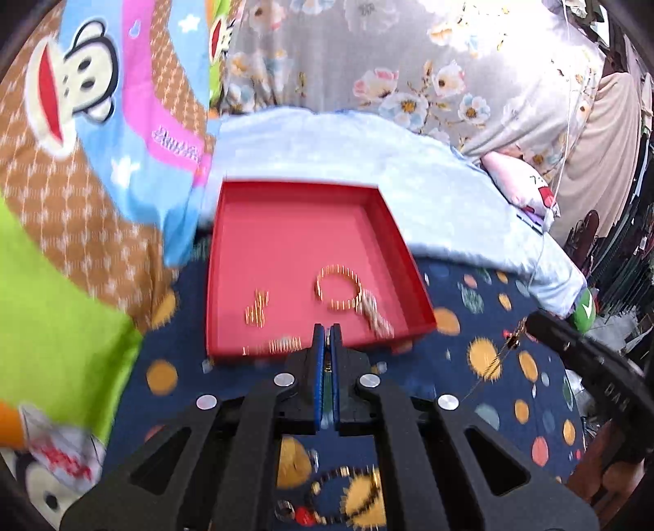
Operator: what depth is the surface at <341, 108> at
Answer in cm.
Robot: I'd estimate 94.1 cm.
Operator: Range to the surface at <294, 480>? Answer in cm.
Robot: Roughly 15.7 cm.
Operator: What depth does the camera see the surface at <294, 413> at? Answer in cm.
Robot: Maybe 6.5 cm.
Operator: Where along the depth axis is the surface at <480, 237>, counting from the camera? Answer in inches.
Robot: It's 19.4 in away.
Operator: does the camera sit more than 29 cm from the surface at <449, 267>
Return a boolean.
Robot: True
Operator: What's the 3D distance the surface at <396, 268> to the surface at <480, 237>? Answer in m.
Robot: They're about 0.303 m apart.
